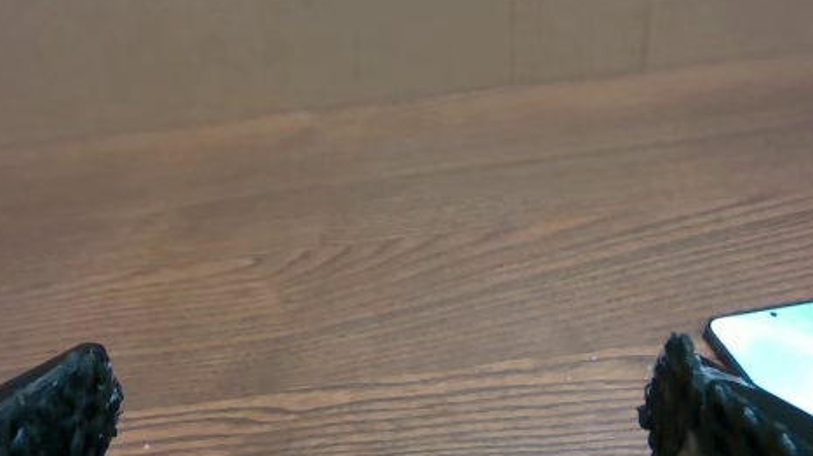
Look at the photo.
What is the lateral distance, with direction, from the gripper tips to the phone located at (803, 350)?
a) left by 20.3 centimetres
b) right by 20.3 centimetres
b)
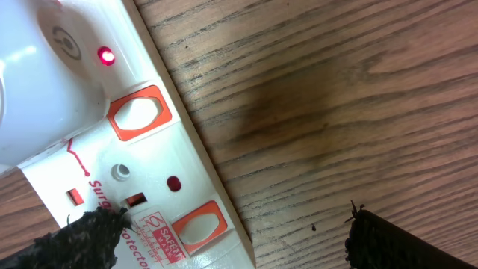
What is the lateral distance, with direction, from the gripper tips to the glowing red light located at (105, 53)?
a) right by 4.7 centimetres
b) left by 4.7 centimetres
b)
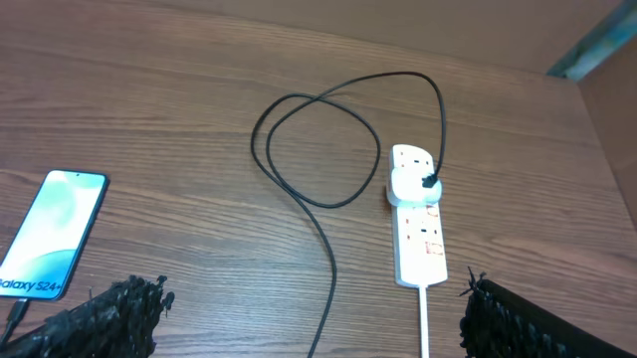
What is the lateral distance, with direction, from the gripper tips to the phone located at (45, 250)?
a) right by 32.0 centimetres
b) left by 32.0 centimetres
b)
